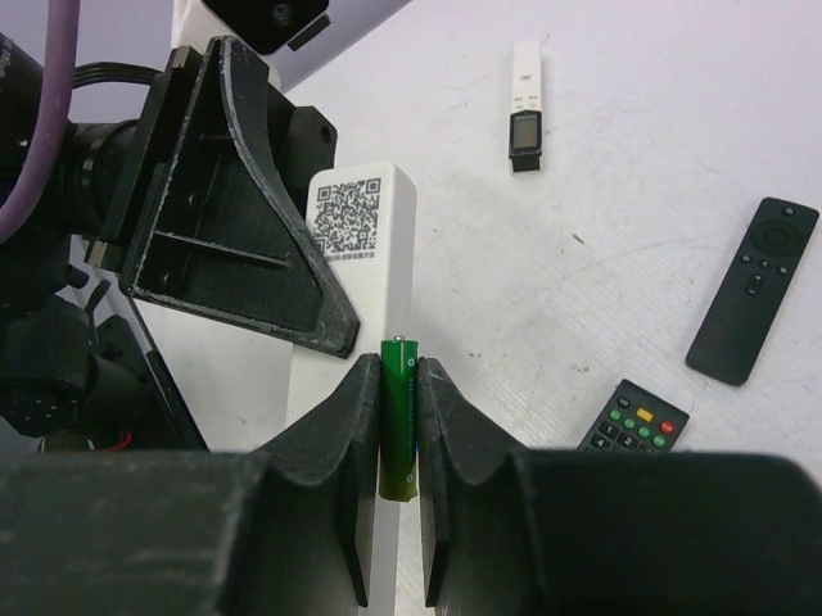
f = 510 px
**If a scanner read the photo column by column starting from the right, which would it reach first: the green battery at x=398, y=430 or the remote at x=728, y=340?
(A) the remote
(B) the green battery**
A

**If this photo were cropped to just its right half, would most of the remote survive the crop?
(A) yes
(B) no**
A

